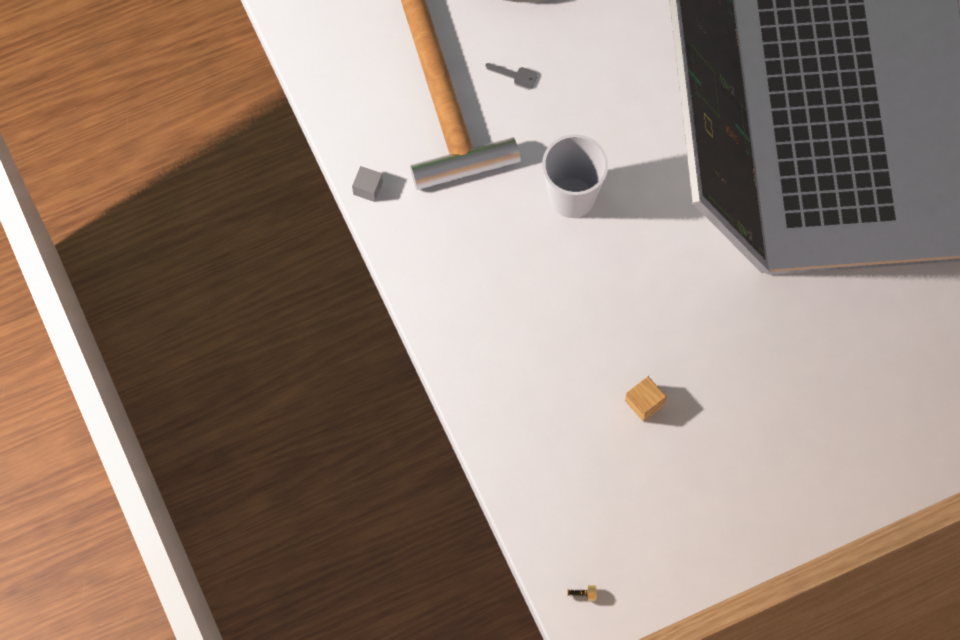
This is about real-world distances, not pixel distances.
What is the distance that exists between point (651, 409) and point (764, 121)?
338mm

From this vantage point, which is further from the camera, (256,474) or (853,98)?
(256,474)

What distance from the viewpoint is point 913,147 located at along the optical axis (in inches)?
93.32

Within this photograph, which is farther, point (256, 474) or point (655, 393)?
point (256, 474)

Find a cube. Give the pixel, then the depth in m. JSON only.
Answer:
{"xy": [367, 183], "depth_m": 2.345}

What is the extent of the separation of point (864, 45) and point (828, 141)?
0.12 metres

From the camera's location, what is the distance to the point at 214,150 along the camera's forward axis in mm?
3048

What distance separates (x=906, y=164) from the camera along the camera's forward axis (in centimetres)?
236.4

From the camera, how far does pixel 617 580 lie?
223.1cm

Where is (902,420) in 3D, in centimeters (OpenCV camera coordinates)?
(41.6, 9.9, 228.5)

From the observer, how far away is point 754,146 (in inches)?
93.35

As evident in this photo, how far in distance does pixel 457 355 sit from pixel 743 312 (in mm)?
290

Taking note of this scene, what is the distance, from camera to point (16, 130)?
305.8 centimetres

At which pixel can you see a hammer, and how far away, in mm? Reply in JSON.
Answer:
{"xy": [449, 113], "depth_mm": 2370}

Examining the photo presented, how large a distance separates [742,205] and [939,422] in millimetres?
289

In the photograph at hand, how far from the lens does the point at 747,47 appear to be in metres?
2.41

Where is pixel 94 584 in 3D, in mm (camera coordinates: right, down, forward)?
(-474, 325, 2852)

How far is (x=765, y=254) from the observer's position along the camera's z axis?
232.6 cm
